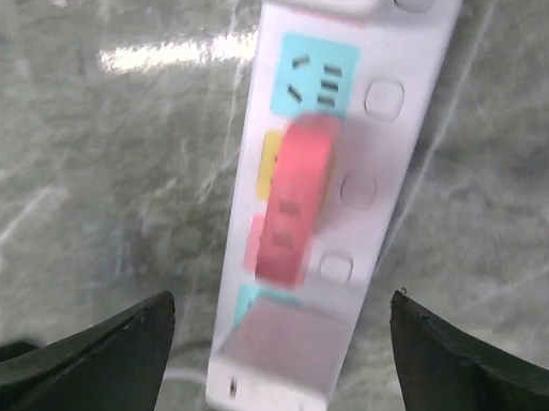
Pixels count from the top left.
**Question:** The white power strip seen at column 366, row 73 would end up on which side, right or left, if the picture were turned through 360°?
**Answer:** right

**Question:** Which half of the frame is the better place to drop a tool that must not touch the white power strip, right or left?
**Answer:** left

